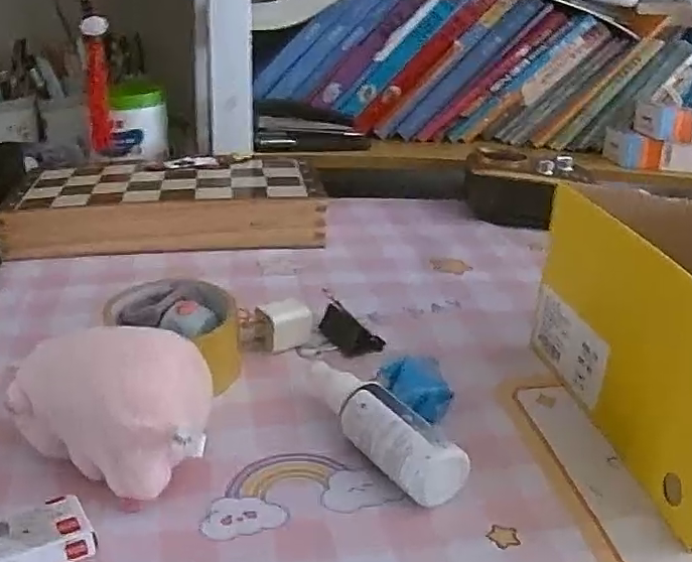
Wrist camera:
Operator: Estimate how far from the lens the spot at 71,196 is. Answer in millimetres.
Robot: Approx. 625 mm
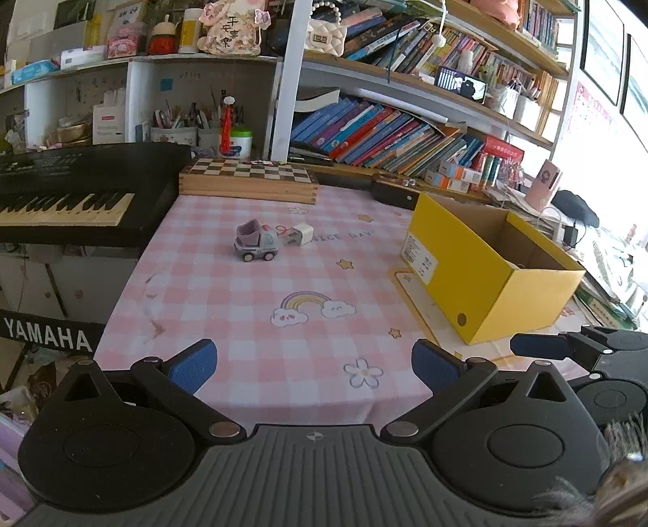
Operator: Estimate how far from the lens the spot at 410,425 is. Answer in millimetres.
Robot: Approx. 61 mm
